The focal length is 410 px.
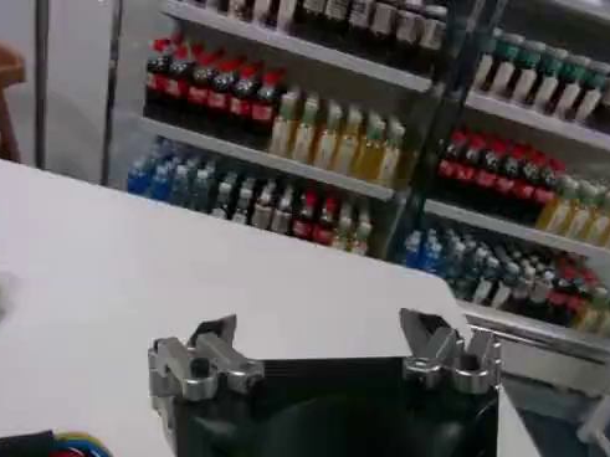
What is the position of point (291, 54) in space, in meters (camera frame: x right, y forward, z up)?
(-0.051, 1.554, 0.654)

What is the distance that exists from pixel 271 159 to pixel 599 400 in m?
1.56

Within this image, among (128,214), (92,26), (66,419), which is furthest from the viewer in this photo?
(92,26)

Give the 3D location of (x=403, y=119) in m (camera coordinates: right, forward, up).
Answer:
(0.389, 1.628, 0.429)

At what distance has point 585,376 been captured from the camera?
1.52 metres

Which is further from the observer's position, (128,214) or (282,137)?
(282,137)

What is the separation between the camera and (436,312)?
583 mm

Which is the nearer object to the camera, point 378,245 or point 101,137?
point 378,245

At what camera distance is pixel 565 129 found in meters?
1.28

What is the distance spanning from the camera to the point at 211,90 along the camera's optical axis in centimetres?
130.2

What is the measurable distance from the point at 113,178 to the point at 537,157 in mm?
1490

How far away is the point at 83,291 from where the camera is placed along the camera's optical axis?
42.6cm

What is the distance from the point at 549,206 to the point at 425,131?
1.777 feet

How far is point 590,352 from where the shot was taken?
1.49m

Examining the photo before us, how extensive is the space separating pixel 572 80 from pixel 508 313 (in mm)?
821

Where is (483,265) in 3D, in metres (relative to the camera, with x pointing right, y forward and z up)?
(0.645, 1.466, -0.132)

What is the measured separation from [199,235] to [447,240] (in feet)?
3.72

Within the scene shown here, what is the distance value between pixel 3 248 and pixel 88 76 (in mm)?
1695

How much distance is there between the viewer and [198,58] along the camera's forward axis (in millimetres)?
1302

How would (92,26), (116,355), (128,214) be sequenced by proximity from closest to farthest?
(116,355) → (128,214) → (92,26)

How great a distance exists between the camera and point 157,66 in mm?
1286

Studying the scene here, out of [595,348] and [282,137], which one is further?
[595,348]

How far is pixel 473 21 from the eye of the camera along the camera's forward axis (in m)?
1.08
